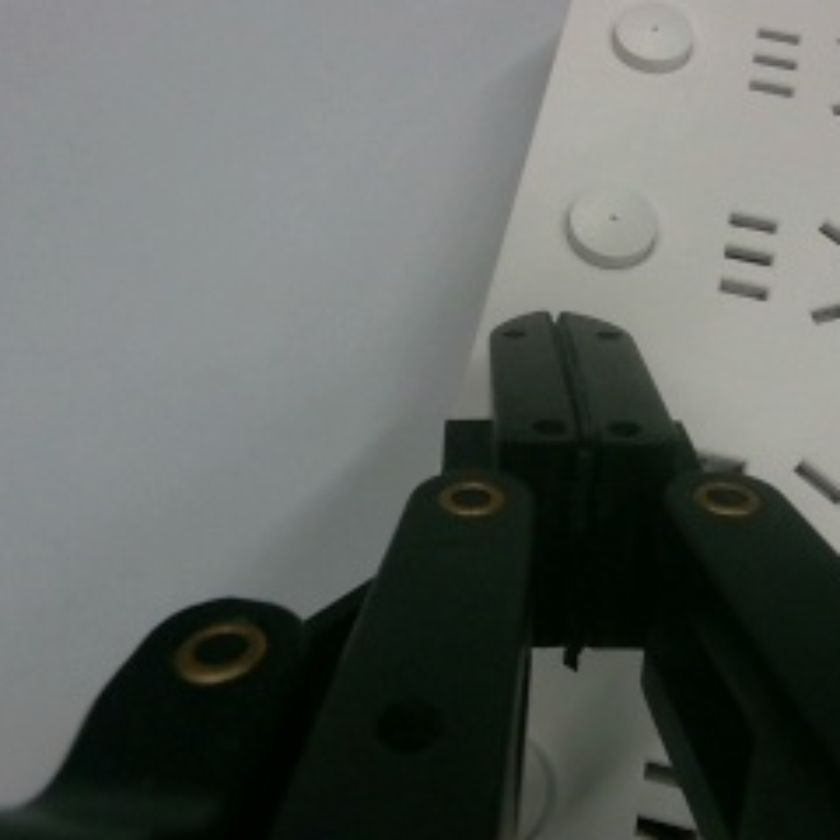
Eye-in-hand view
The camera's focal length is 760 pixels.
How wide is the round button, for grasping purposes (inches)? 0.6 in.
